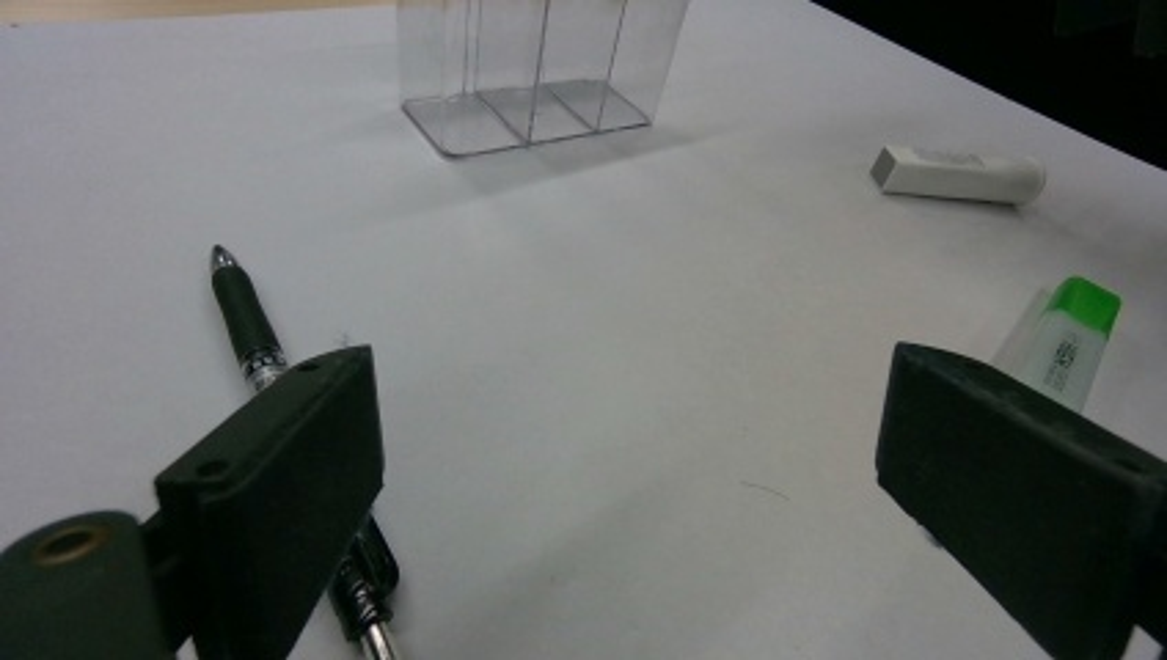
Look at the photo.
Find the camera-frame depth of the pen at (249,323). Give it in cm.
I'd say 17.8 centimeters.
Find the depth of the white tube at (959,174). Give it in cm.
I'd say 31.9 centimeters.
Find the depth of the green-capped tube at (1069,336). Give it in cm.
I'd say 24.0 centimeters.
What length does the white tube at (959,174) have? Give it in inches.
About 3.7 inches.
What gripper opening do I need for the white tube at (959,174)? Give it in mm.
Roughly 23 millimeters.
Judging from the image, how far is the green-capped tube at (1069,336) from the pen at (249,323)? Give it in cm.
Around 30.4 centimeters, point to point.
